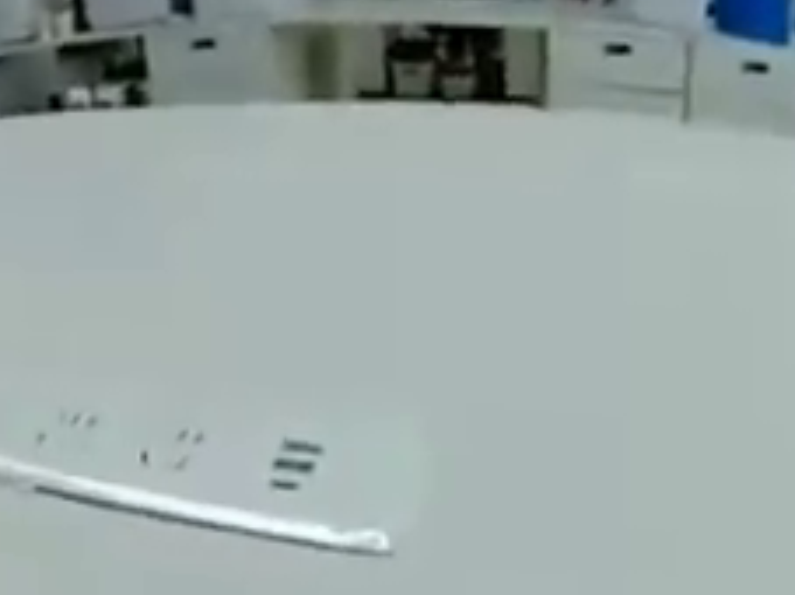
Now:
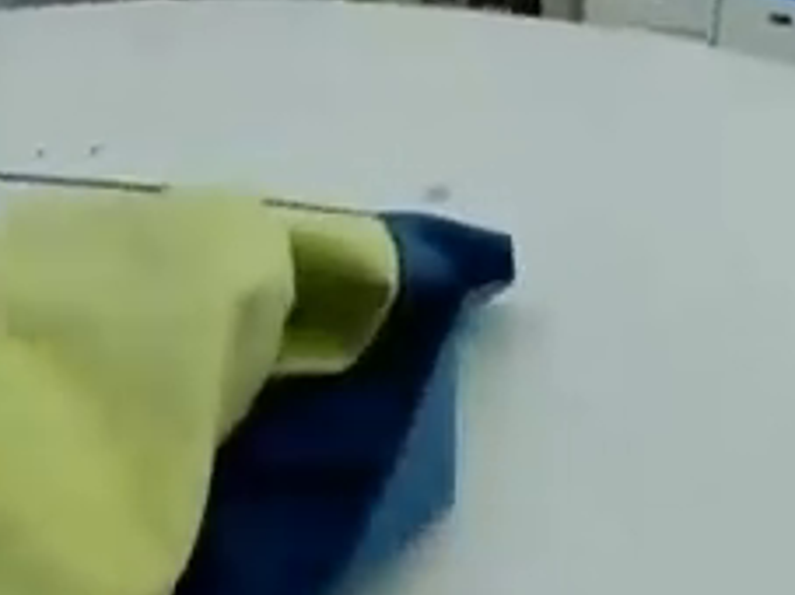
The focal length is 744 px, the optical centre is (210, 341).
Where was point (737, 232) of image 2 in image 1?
[765, 462]
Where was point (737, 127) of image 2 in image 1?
[745, 247]
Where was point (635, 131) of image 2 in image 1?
[614, 279]
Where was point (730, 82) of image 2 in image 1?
[726, 173]
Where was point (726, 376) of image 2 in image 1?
out of view
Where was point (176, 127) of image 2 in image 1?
out of view
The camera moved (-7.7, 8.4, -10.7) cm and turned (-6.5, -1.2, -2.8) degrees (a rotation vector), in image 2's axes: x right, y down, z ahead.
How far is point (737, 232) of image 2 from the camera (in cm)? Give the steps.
In image 1: (765, 462)
Lens distortion: too large to triangulate
Estimated depth ≈ 30.9 cm
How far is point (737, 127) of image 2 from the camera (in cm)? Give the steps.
In image 1: (745, 247)
Lens distortion: too large to triangulate
Estimated depth ≈ 44.4 cm
